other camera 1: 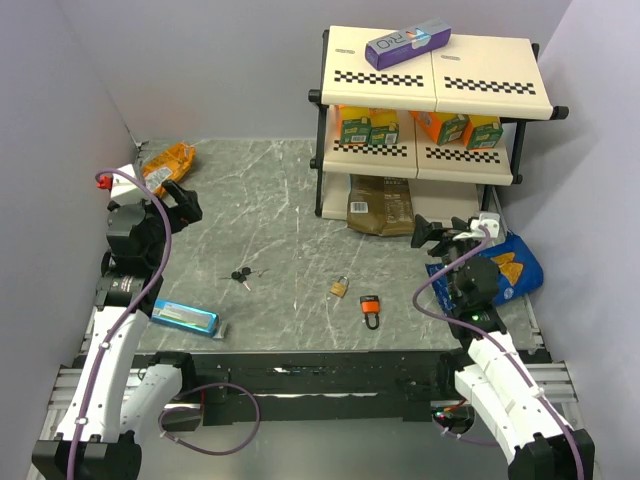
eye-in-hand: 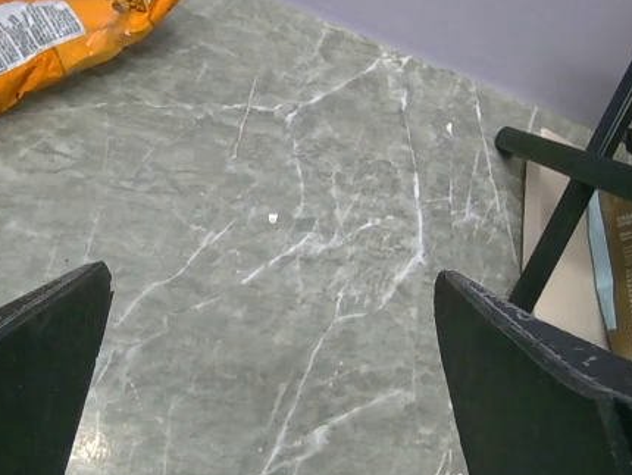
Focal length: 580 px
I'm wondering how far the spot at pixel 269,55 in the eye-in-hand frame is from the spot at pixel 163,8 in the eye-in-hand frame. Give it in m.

0.141 m.

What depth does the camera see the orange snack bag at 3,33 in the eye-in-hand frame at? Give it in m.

0.410 m.

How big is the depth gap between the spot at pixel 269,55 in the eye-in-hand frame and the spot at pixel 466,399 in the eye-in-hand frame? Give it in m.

0.463 m.

